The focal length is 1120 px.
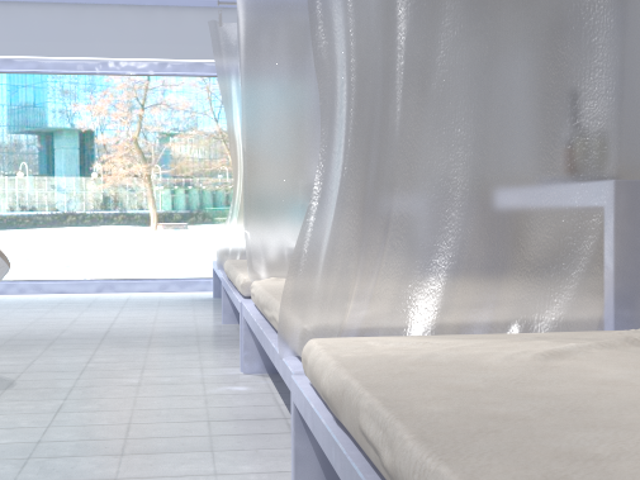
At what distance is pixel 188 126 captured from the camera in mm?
11468

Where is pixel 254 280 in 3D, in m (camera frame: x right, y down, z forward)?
(-0.27, 0.17, 4.73)

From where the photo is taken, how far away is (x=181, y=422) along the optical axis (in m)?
3.64

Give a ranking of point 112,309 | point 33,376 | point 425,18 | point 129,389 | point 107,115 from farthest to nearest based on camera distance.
point 107,115 > point 112,309 > point 33,376 > point 129,389 > point 425,18

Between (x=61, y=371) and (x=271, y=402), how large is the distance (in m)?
1.26

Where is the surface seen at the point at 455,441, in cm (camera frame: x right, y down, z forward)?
(16, 24, 131)

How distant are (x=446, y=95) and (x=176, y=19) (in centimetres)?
739

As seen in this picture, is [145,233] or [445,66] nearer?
[445,66]

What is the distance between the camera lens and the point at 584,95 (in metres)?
2.65

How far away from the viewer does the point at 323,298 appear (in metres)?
2.59

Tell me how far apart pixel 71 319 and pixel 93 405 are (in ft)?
11.2

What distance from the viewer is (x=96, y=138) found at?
11366 mm

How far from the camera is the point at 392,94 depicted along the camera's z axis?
103 inches

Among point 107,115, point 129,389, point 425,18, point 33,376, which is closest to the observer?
point 425,18

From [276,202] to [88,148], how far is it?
6.93 metres

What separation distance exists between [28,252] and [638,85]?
9405 mm

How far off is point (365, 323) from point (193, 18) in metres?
7.46

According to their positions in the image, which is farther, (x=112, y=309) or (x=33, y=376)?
(x=112, y=309)

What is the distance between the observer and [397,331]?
2.61 m

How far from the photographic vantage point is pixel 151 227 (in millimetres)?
11444

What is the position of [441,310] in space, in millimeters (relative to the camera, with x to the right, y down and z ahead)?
(281, 164, 2585)

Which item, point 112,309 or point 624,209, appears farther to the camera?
point 112,309

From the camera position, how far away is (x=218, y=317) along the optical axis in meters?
7.40
